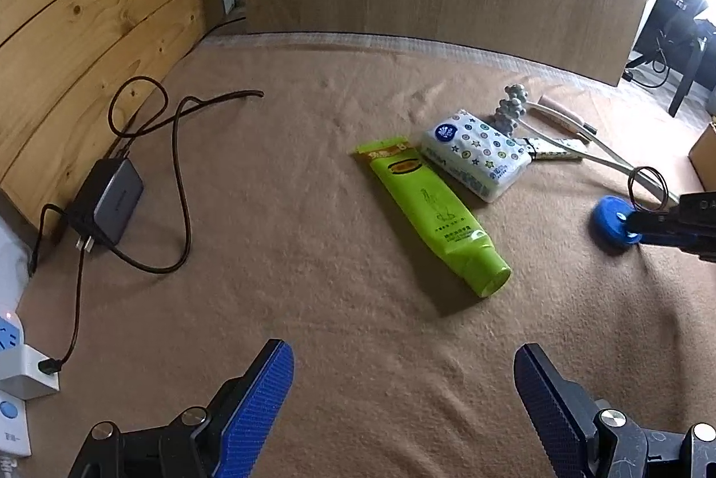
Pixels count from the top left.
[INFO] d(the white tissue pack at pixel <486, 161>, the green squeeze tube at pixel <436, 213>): 0.059 meters
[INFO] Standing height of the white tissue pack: 0.029 meters
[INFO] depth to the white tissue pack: 0.258 meters
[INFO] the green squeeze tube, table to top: 0.026 meters
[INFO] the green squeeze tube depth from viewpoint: 0.247 meters
